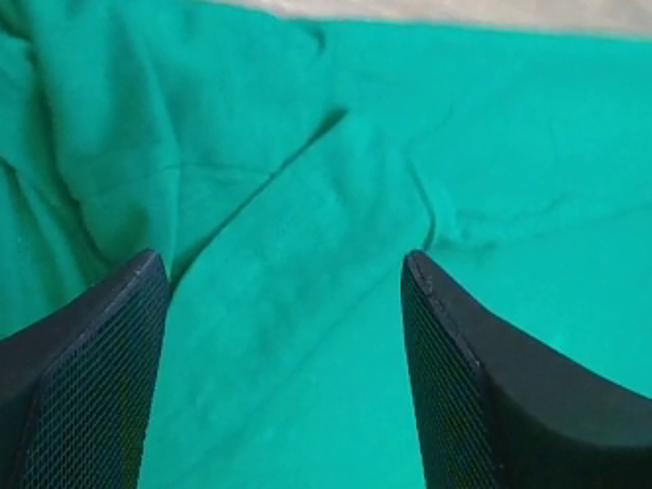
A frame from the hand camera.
Measure how far the green cloth seen at (617, 189) is from the gripper's fingertips. No need to be exact.
=> 310 millimeters
